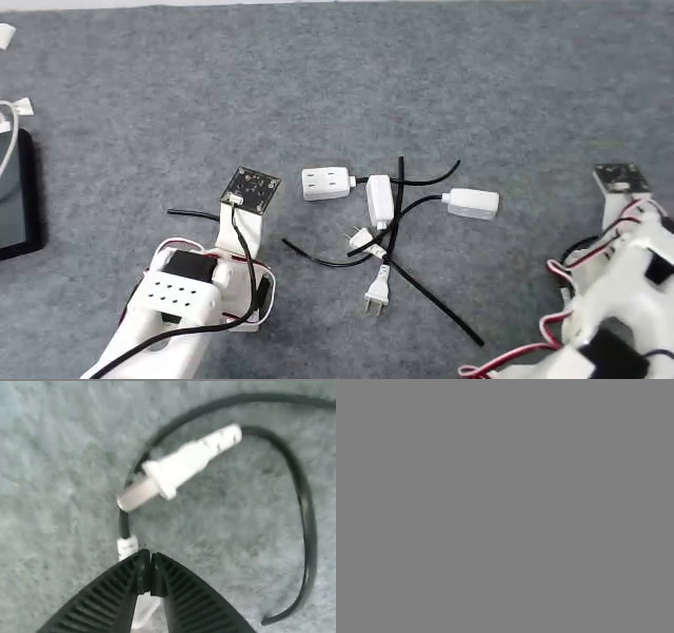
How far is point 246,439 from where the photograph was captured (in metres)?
0.117

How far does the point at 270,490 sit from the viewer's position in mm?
125

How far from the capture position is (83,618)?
0.085 m

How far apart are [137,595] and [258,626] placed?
0.080 meters

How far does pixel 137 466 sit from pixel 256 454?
5.1 cm

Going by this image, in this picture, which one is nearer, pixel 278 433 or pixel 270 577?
pixel 278 433

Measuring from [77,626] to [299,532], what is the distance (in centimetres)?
10.6

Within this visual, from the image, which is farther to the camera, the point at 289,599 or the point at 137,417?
the point at 289,599

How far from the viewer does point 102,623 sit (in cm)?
8.5

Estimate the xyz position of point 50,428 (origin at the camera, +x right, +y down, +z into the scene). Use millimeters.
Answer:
(-47, -31, 112)

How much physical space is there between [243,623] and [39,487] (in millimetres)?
97

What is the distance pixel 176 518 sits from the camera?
0.128m

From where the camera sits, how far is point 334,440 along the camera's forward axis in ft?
0.386

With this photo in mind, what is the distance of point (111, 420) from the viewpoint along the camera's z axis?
112mm

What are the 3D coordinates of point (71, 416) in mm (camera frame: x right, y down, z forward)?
(-38, -35, 111)

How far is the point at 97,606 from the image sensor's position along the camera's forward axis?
0.091 metres

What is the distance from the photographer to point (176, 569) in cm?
11.3

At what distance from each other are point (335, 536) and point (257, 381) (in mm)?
82

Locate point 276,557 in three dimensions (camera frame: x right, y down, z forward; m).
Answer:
(0.054, 0.025, 0.138)

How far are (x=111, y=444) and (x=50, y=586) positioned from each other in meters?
0.078

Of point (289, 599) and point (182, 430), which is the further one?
point (289, 599)
